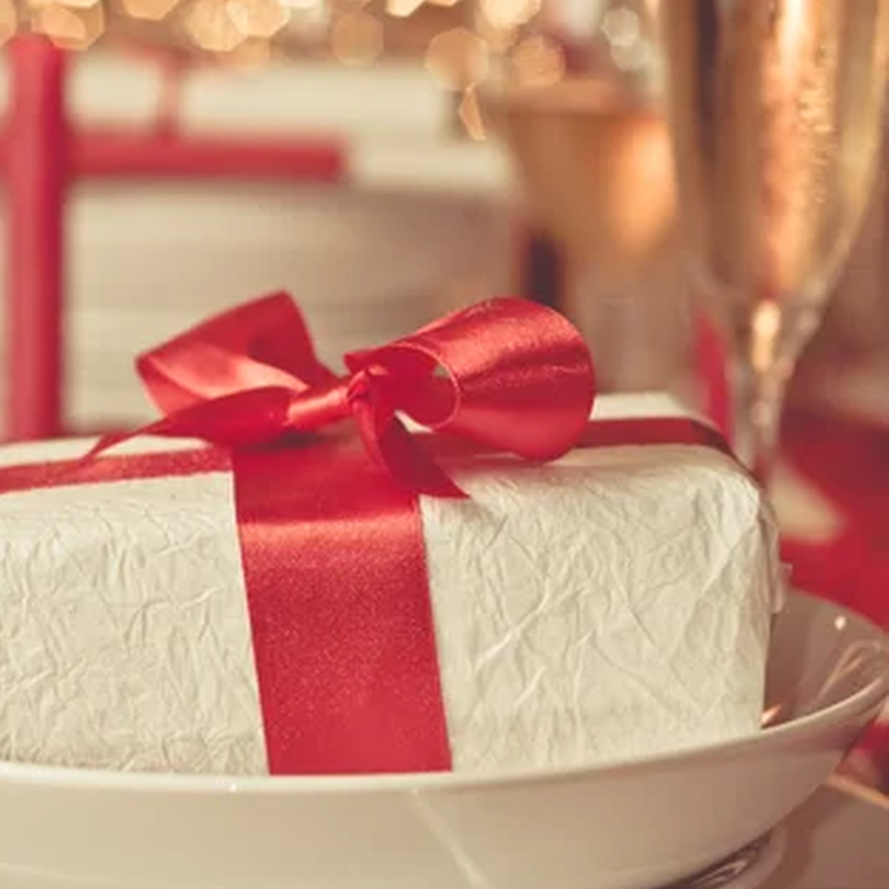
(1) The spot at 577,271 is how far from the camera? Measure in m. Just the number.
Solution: 1.331
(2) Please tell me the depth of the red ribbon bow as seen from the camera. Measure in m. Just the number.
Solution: 0.708
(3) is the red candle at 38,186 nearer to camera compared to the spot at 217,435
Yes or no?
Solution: No
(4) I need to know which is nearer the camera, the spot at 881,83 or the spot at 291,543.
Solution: spot at 291,543
